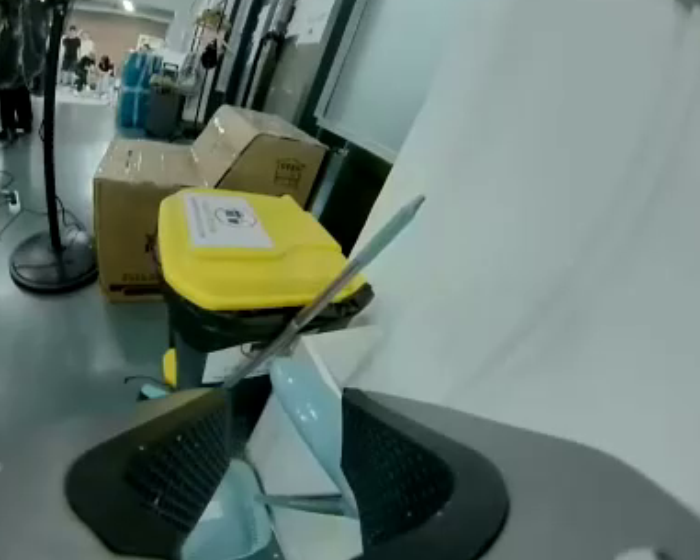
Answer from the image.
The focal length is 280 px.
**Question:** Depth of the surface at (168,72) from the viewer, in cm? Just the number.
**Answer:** 215.4

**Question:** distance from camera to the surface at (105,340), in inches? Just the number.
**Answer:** 26.0

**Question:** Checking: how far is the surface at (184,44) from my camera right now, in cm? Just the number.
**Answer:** 257.8

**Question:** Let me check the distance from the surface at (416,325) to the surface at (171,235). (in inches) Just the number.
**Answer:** 18.4

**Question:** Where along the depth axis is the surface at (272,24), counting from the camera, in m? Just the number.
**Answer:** 1.409

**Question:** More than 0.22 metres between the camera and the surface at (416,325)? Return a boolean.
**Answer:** True

